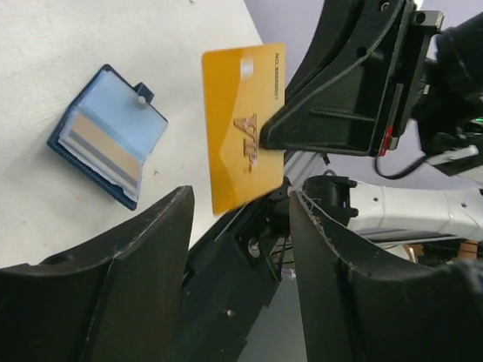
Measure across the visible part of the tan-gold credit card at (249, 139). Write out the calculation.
Actual span ≈ 8.2 cm
Edge pixels: (243, 48), (253, 198)
Span in pixels = √((253 - 243)² + (198 - 48)²) = 150 px
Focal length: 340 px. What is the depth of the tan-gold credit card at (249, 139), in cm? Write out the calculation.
Depth = focal length × actual span / span in pixels = 340 × 8.2 / 150 = 18.6 cm
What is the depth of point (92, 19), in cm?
40.3
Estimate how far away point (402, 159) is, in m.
0.75
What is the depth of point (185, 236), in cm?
13.5
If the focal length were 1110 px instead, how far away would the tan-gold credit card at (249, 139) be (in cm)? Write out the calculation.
Depth = focal length × actual span / span in pixels = 1110 × 8.2 / 150 = 60.7 cm
